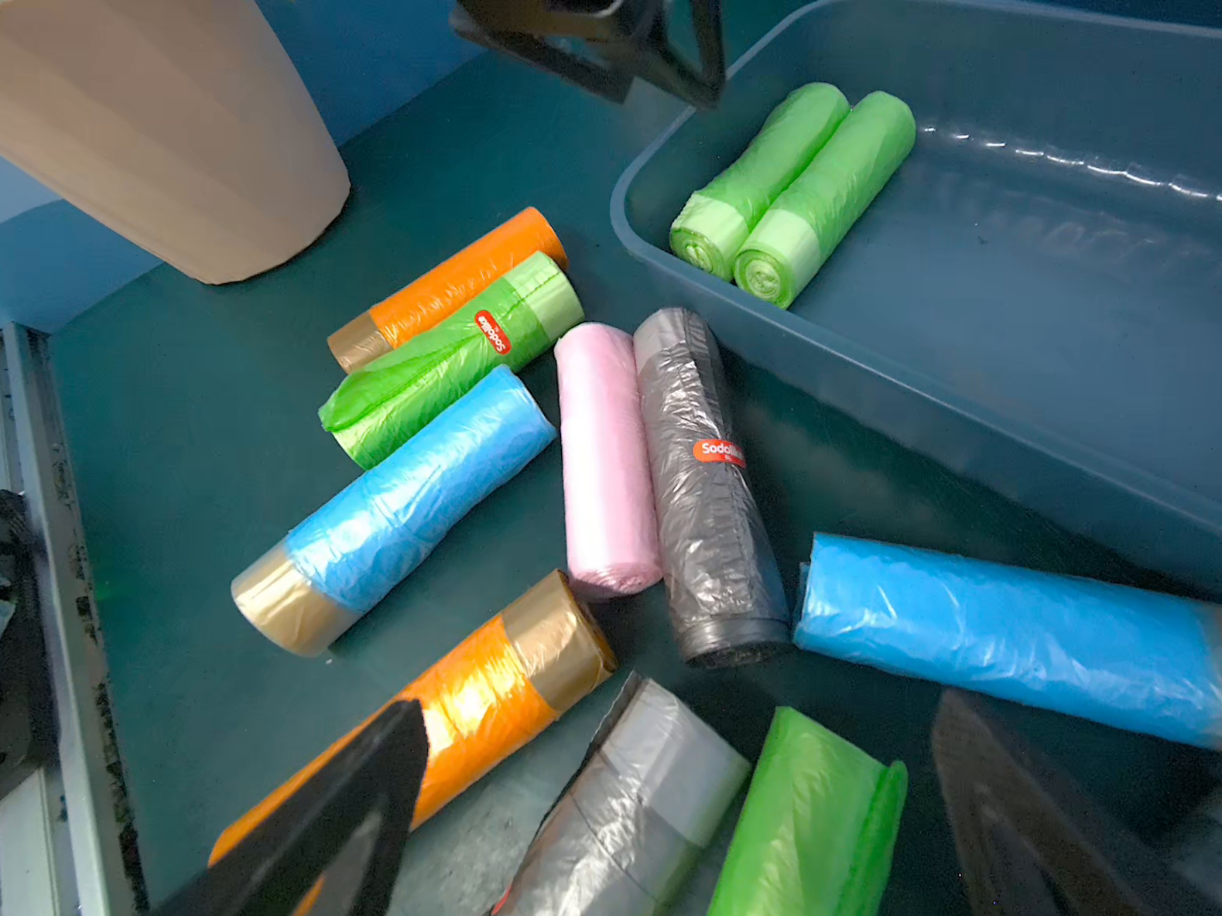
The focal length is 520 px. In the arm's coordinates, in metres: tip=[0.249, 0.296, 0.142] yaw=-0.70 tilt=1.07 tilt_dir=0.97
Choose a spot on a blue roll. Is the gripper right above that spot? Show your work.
Blue roll: at (361, 543)
Spot straight below the gripper: (720, 780)
Offset right in the picture ~ -0.160 m
Offset up in the picture ~ 0.088 m
Picture right, in the arm's axes = (cos(yaw), sin(yaw)) = (cos(-0.70), sin(-0.70)) = (0.765, -0.644)
Picture up, in the arm's axes = (-sin(yaw), cos(yaw)) = (0.644, 0.765)
Move = offset right * picture right + offset up * picture up = -0.160 * (0.765, -0.644) + 0.088 * (0.644, 0.765) = (-0.066, 0.170) m
Target = tip + move = (0.249, 0.296) + (-0.066, 0.170) = (0.183, 0.466) m
Length of the move = sqrt((-0.066)**2 + 0.170**2) = 0.182 m
Lined up (within 0.02 m)? 0.182 >= 0.02, so no
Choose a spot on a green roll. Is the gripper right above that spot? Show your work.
Green roll: at (821, 204)
Spot straight below the gripper: (720, 780)
Offset right in the picture ~ 0.071 m
Offset up in the picture ~ 0.254 m
Picture right, in the arm's axes = (cos(yaw), sin(yaw)) = (cos(-0.70), sin(-0.70)) = (0.765, -0.644)
Picture up, in the arm's axes = (-sin(yaw), cos(yaw)) = (0.644, 0.765)
Move = offset right * picture right + offset up * picture up = 0.071 * (0.765, -0.644) + 0.254 * (0.644, 0.765) = (0.218, 0.149) m
Target = tip + move = (0.249, 0.296) + (0.218, 0.149) = (0.467, 0.445) m
Length of the move = sqrt(0.218**2 + 0.149**2) = 0.264 m
Lined up (within 0.02 m)? 0.264 >= 0.02, so no
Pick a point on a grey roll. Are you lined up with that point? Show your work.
Grey roll: at (728, 607)
Spot straight below the gripper: (720, 780)
Offset right in the picture ~ 0.007 m
Offset up in the picture ~ 0.049 m
Picture right, in the arm's axes = (cos(yaw), sin(yaw)) = (cos(-0.70), sin(-0.70)) = (0.765, -0.644)
Picture up, in the arm's axes = (-sin(yaw), cos(yaw)) = (0.644, 0.765)
Move = offset right * picture right + offset up * picture up = 0.007 * (0.765, -0.644) + 0.049 * (0.644, 0.765) = (0.037, 0.033) m
Target = tip + move = (0.249, 0.296) + (0.037, 0.033) = (0.286, 0.329) m
Length of the move = sqrt(0.037**2 + 0.033**2) = 0.050 m
Lined up (within 0.02 m)? 0.050 >= 0.02, so no
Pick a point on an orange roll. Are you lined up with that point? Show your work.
Orange roll: at (454, 281)
Spot straight below the gripper: (720, 780)
Offset right in the picture ~ -0.149 m
Offset up in the picture ~ 0.247 m
Picture right, in the arm's axes = (cos(yaw), sin(yaw)) = (cos(-0.70), sin(-0.70)) = (0.765, -0.644)
Picture up, in the arm's axes = (-sin(yaw), cos(yaw)) = (0.644, 0.765)
Move = offset right * picture right + offset up * picture up = -0.149 * (0.765, -0.644) + 0.247 * (0.644, 0.765) = (0.045, 0.285) m
Target = tip + move = (0.249, 0.296) + (0.045, 0.285) = (0.294, 0.581) m
Length of the move = sqrt(0.045**2 + 0.285**2) = 0.289 m
Lined up (within 0.02 m)? 0.289 >= 0.02, so no
